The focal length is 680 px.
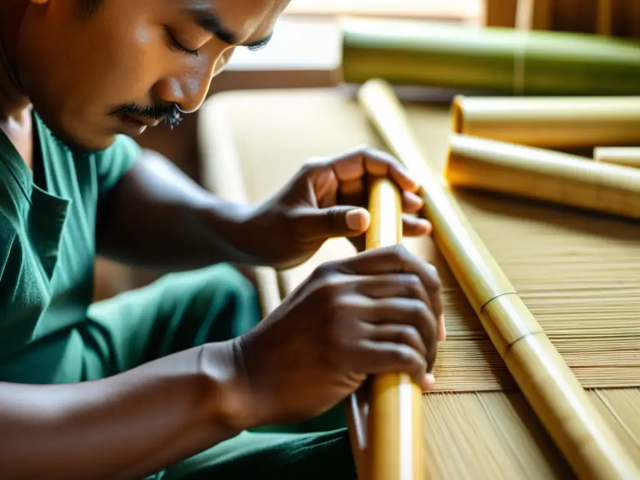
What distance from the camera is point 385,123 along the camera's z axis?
37.6 inches

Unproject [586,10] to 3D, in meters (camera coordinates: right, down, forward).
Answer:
(0.46, -0.40, 1.18)

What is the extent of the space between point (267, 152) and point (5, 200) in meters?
0.45

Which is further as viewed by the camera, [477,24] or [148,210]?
[477,24]

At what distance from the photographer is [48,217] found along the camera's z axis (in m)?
0.66

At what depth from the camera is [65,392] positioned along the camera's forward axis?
51 cm

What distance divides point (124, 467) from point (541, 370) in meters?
0.30

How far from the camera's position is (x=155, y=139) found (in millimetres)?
1433

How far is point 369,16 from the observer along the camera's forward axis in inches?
60.6

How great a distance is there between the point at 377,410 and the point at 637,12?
98cm

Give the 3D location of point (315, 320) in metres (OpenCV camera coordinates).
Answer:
(0.00, 0.06, 0.48)

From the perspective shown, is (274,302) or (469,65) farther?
(469,65)

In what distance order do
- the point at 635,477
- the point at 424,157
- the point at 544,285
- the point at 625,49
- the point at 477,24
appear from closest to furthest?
the point at 635,477 < the point at 544,285 < the point at 424,157 < the point at 625,49 < the point at 477,24

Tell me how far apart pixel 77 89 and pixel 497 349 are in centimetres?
40

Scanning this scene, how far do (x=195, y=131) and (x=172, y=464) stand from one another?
1031 millimetres

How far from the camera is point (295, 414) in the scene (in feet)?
1.61

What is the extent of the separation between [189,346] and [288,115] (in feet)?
1.46

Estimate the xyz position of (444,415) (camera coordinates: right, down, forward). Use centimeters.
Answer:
(9, 12, 48)

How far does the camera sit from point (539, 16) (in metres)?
1.17

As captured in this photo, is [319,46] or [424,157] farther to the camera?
[319,46]

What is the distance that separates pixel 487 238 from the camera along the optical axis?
27.6 inches

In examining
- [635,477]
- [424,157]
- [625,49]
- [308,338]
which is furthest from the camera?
[625,49]

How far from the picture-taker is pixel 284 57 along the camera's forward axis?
1.45 meters
